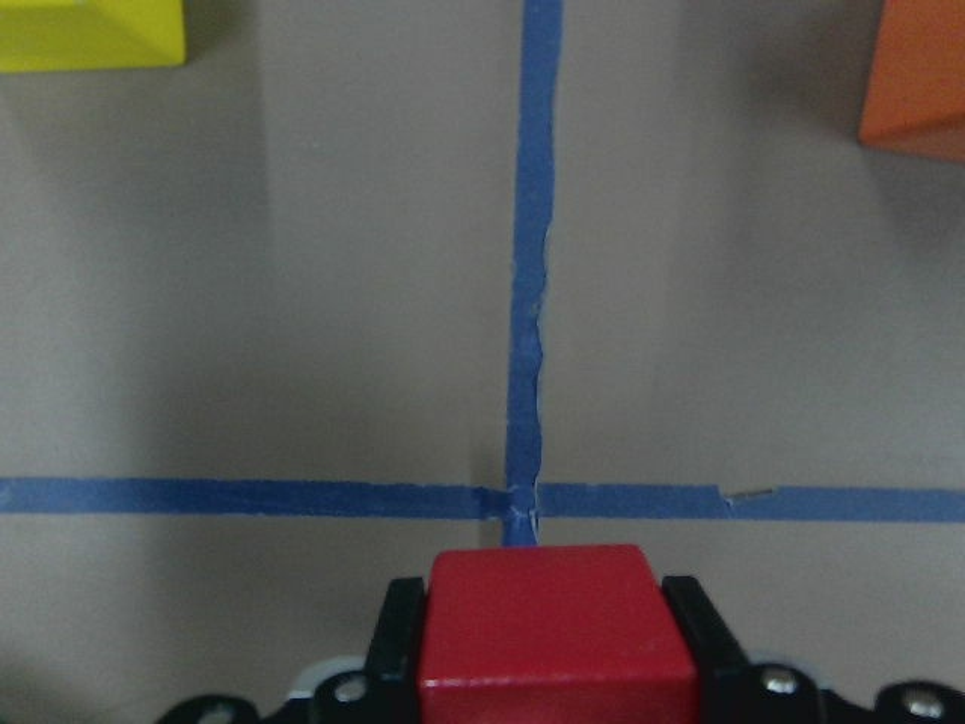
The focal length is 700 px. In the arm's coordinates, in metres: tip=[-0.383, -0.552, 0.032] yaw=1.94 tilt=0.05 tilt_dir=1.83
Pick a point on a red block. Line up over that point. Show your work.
Red block: pixel (545, 634)
Spot straight below the gripper: (540, 615)
Error right in the picture ≈ -0.003 m
Error up in the picture ≈ 0.012 m (measured in the arm's xy plane; from this camera angle, the point appears below the landing spot)
Picture right, in the arm's axes = (cos(yaw), sin(yaw)) = (cos(1.94), sin(1.94)) = (-0.361, 0.933)
Picture up, in the arm's axes = (-sin(yaw), cos(yaw)) = (-0.933, -0.361)
Move = error right × picture right + error up × picture up = -0.003 × (-0.361, 0.933) + 0.012 × (-0.933, -0.361) = (-0.010, -0.007) m
Target = tip + move = (-0.383, -0.552) + (-0.010, -0.007) = (-0.393, -0.559) m
Length of the move = √((-0.010)² + (-0.007)²) = 0.012 m
Already lined up (within 0.02 m)? 0.012 < 0.02, so yes
